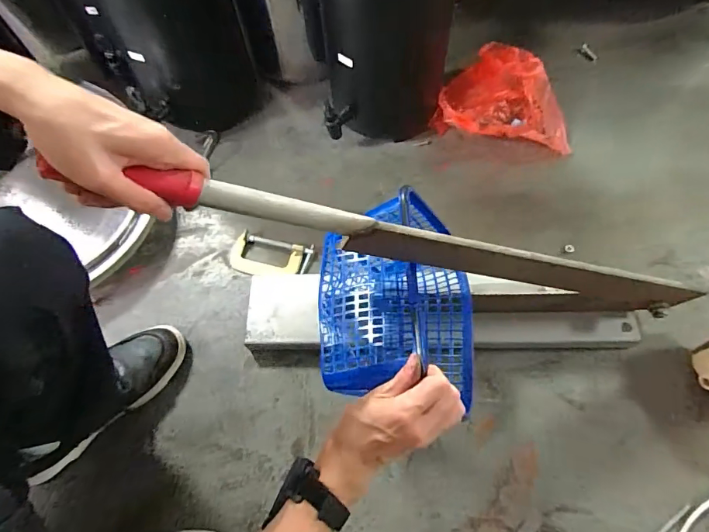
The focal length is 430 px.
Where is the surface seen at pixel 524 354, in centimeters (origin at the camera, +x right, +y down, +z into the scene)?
(26.6, 13.9, 67.8)

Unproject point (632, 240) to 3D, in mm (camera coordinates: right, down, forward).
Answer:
(481, -45, 751)

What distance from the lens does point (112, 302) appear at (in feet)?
2.462

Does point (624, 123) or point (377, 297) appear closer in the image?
point (377, 297)

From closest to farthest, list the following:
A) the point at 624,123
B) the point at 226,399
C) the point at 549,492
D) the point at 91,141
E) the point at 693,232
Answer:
the point at 91,141 → the point at 549,492 → the point at 226,399 → the point at 693,232 → the point at 624,123

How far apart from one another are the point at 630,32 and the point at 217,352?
1.150 m

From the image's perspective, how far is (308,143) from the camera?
0.899 metres

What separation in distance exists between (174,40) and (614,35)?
984 millimetres

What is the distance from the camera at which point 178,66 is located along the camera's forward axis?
90.9 centimetres

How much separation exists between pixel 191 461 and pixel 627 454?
617 mm

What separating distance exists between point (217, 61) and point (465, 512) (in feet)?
3.077

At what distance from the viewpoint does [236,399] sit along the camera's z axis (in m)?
0.670

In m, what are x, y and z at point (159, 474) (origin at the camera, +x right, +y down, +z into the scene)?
(-0.284, 0.303, 0.632)

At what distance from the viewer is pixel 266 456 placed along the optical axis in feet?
2.068

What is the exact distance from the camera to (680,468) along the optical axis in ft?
1.942

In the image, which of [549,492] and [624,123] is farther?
[624,123]

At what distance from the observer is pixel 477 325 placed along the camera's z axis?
2.197 feet

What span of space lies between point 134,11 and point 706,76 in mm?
1187

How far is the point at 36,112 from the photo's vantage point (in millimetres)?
304

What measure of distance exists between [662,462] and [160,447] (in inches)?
27.94

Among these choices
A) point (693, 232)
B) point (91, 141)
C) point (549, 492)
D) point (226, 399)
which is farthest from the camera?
point (693, 232)

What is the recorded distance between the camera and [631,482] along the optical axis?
589 mm

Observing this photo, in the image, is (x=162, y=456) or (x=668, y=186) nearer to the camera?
(x=162, y=456)
